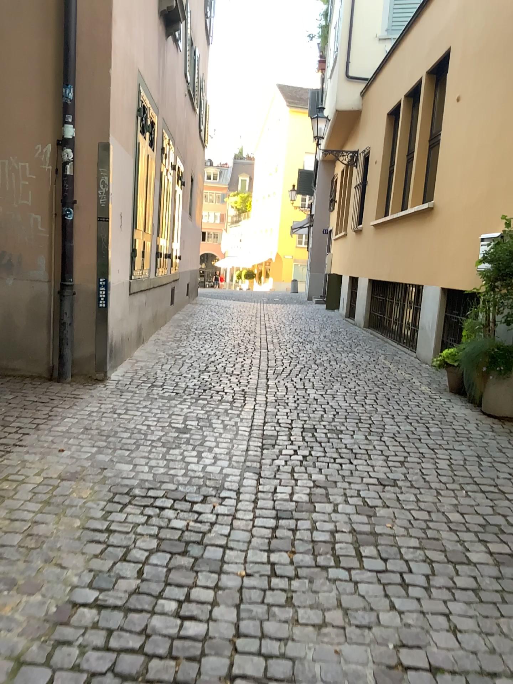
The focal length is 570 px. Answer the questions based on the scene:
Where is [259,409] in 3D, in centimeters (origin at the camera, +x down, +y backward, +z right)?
(60, -459, 3)

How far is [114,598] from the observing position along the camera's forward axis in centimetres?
200

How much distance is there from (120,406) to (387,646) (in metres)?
2.93

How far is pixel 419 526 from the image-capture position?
272 centimetres

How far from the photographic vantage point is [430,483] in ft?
10.7

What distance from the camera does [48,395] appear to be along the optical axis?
4.46 meters

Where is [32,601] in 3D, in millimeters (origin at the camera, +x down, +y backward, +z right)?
(916, -1958, -767)

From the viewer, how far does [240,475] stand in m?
3.24

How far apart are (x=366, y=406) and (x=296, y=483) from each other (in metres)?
1.82

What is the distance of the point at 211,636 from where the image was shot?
1864 mm

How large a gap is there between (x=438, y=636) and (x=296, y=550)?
0.69m

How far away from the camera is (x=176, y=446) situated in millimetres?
3621

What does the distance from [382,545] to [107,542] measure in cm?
119

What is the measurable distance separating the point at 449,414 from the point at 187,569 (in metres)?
3.19

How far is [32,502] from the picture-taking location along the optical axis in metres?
2.69

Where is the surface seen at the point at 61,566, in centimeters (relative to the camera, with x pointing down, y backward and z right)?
(88, -217, -74)

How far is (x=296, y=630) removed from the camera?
6.25ft
